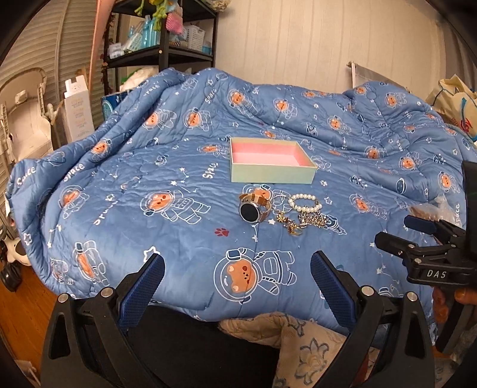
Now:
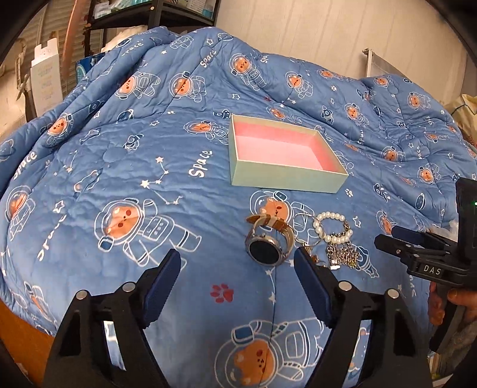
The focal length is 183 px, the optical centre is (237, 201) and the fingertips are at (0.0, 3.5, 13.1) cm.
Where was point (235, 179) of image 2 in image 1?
[233, 177]
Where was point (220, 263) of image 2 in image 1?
[221, 218]
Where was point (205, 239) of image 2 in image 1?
[213, 207]
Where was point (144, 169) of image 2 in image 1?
[172, 175]
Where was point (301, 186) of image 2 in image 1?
[281, 179]
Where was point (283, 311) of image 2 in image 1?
[262, 245]
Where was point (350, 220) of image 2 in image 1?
[321, 199]
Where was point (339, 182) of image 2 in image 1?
[311, 174]
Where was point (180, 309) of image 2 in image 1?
[195, 240]
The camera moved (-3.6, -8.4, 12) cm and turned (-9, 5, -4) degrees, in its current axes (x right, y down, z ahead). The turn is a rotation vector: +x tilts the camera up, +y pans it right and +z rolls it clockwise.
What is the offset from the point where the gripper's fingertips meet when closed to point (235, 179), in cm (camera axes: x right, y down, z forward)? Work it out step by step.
In image 1: (233, 177)
Lens distortion: small
Without the rotation = (233, 177) rotated by (9, -5, 4) degrees = (219, 146)
Shift in y = 146 - 179 = -33 px
Pixels from centre = 146 - 201 = -55 px
Depth = (focal length · move down - pixels from centre · move ahead) / shift = (183 · (-8.4) - (-55) · 12) / (-33) = (-1537.2 - (-660)) / (-33) = -877.2 / (-33) = 26.6 cm
Right of the camera = (x - centre x) · depth / focal length = (235 - 237) · 26.6 / 183 = -0.3 cm
Down from the camera = (y - centre y) · depth / focal length = (179 - 201) · 26.6 / 183 = -3.2 cm
Offset = (right, down, depth) - fingertips = (-0.3, -3.2, 26.6) - (0.0, 3.5, 13.1) = (-0.3, -6.7, 13.5) cm
Would the fingertips close on that exact spot? no
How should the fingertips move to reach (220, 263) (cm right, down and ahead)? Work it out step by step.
In image 1: (221, 218)
Lens distortion: small
Without the rotation = (221, 218) rotated by (9, -5, 4) degrees = (205, 187)
Shift in y = 187 - 263 = -76 px
Pixels from centre = 187 - 201 = -14 px
Depth = (focal length · move down - pixels from centre · move ahead) / shift = (183 · (-8.4) - (-14) · 12) / (-76) = (-1537.2 - (-168)) / (-76) = -1369.2 / (-76) = 18.0 cm
Right of the camera ≈ -1.8 cm
Down from the camera ≈ 6.4 cm
Offset = (right, down, depth) - fingertips = (-1.8, 6.4, 18.0) - (0.0, 3.5, 13.1) = (-1.8, 2.9, 4.9) cm
Would the fingertips close on that exact spot? no
